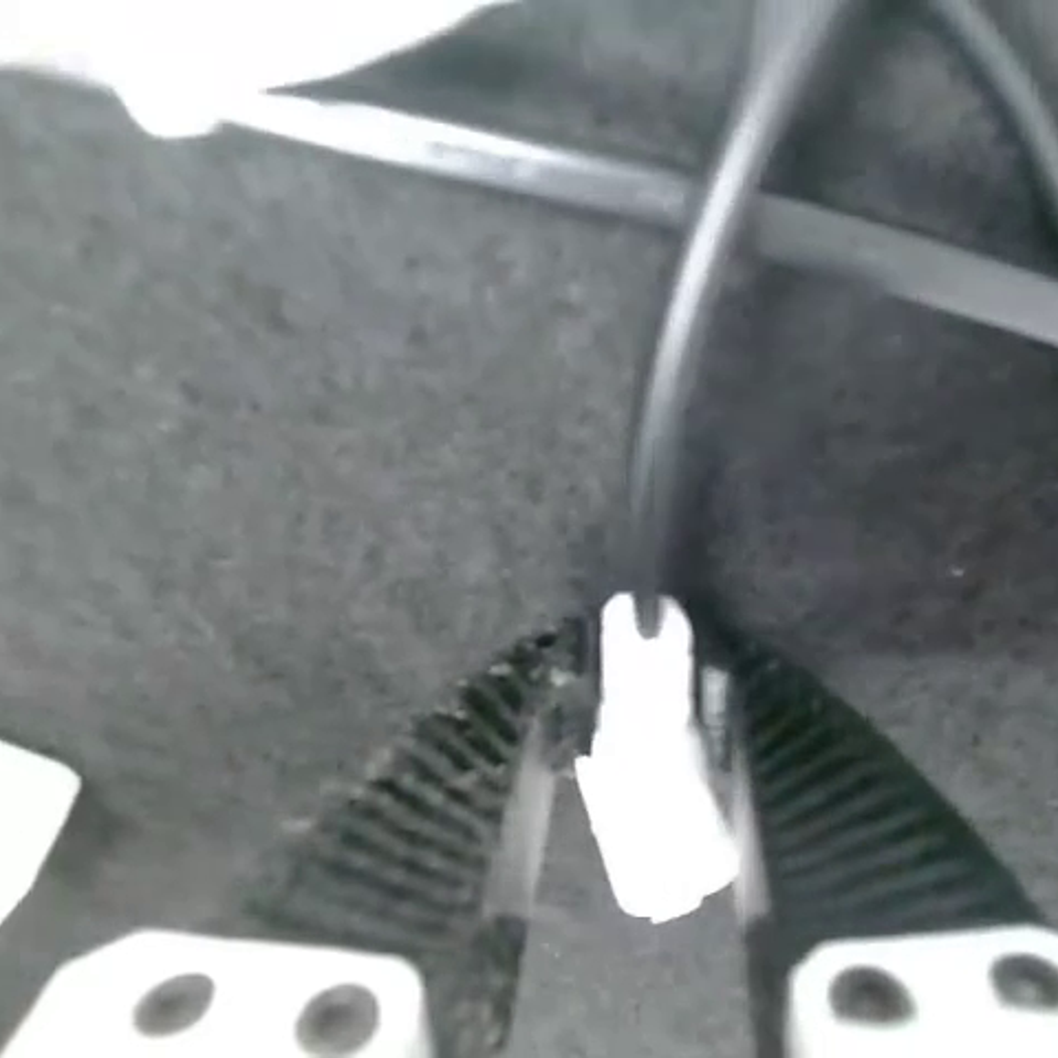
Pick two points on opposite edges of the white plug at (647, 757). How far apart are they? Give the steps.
True size ≈ 1.6 cm
Opposite edges: (577, 772), (704, 745)
Size in the image = √((704 − 577)² + (772 − 745)²) = 130 px
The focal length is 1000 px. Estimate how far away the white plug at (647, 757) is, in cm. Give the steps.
Distance = focal length × true size / size in the image = 1000 × 1.6 / 130 = 12.3 cm
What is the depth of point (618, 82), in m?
0.080
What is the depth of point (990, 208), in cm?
8.5
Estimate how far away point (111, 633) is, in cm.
12.9
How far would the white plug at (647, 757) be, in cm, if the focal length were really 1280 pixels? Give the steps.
Distance = focal length × true size / size in the image = 1280 × 1.6 / 130 = 15.8 cm
